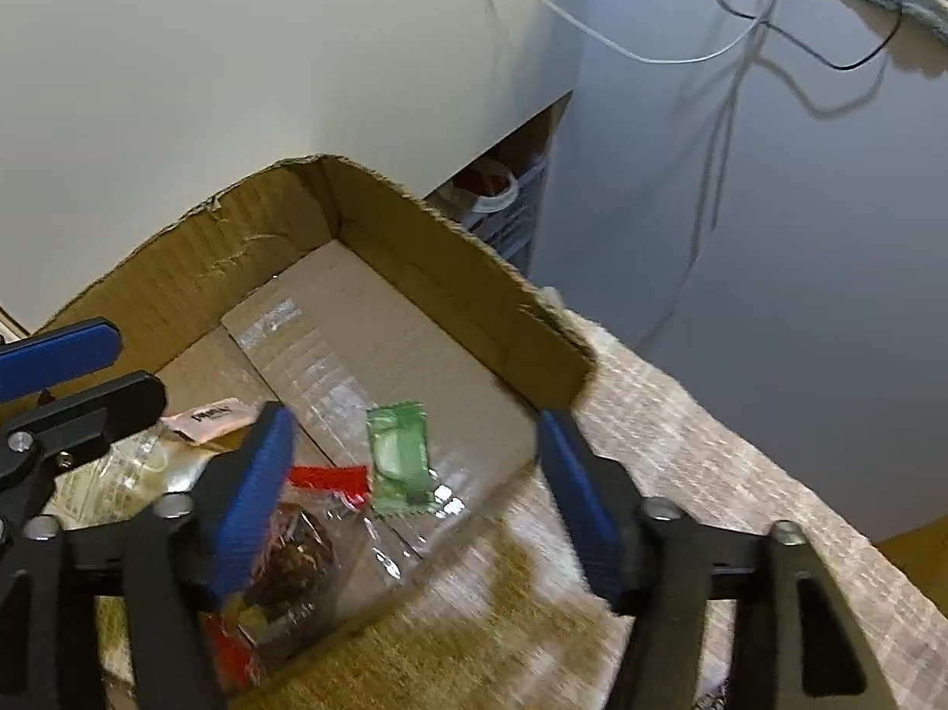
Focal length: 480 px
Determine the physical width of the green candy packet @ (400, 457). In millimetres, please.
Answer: Just about 22 millimetres.
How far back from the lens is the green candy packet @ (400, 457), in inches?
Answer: That's 7.0 inches.
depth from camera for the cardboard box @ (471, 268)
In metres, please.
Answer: Its depth is about 0.178 metres.
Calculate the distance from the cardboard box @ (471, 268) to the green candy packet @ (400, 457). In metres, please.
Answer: Just about 0.078 metres.
